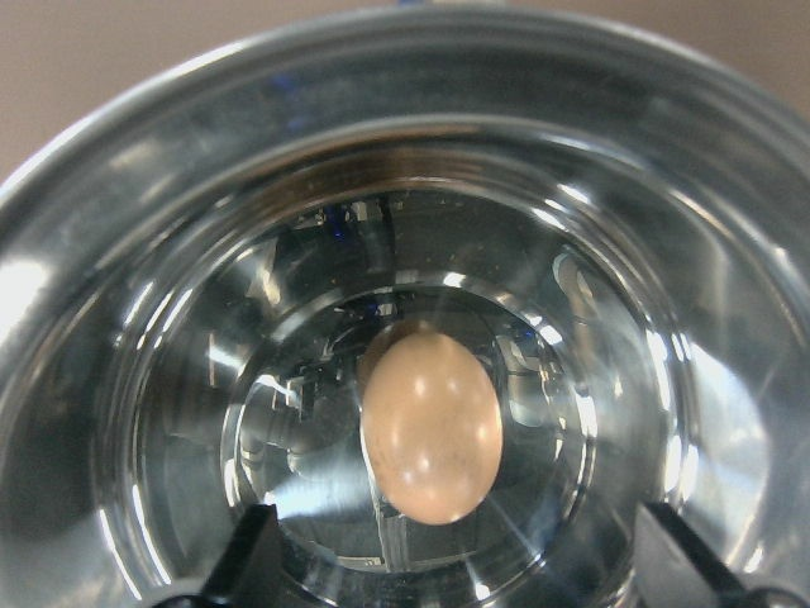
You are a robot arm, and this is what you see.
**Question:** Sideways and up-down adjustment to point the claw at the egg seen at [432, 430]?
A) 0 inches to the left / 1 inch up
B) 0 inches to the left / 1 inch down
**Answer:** A

